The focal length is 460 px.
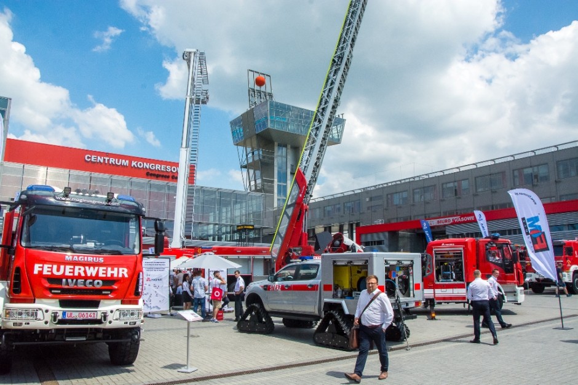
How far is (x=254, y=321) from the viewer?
42.2ft

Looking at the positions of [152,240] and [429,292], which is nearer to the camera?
[429,292]

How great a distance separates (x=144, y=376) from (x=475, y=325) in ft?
24.8

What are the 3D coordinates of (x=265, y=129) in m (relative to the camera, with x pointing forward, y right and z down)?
(59.75, -3.11, -8.27)

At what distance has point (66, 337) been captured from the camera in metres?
7.51

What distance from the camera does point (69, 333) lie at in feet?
24.7

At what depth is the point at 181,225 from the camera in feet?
85.7

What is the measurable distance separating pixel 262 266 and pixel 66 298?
20009mm

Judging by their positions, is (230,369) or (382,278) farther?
(382,278)

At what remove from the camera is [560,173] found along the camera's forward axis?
143 feet

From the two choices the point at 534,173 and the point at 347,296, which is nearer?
the point at 347,296

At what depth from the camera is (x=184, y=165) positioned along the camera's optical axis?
25047 millimetres

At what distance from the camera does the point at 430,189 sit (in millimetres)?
55562

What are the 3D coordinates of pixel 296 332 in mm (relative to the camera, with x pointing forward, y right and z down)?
(13055, 220, 4011)

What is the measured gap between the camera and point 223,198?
172ft

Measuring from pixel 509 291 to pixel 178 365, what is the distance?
1281 centimetres

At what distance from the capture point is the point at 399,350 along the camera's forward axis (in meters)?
10.3

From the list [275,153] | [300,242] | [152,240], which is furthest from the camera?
[275,153]

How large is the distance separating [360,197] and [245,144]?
59.5 feet

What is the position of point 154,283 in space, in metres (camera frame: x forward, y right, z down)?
(16.77, -4.95, 3.34)

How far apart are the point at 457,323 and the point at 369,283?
820 cm

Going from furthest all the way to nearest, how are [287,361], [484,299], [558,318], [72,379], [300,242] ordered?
[300,242] → [558,318] → [484,299] → [287,361] → [72,379]

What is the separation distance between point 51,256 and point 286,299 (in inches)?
251
